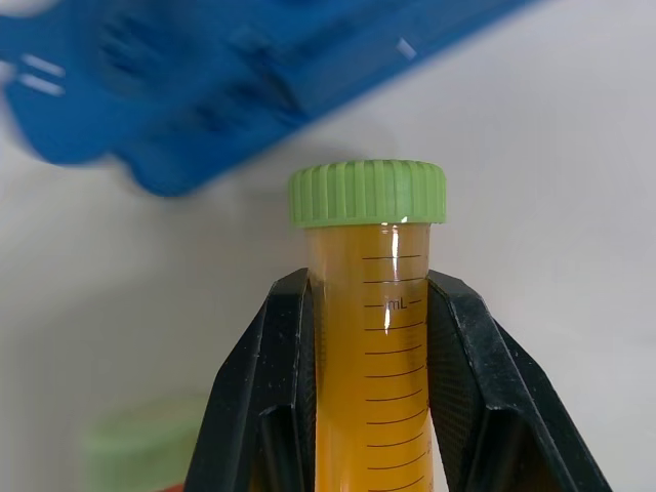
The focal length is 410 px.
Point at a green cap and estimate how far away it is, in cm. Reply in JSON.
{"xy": [356, 192], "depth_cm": 7.8}
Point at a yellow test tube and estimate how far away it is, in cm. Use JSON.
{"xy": [367, 212], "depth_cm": 7.8}
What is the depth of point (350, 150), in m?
0.122
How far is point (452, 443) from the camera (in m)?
0.071
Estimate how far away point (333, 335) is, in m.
0.083
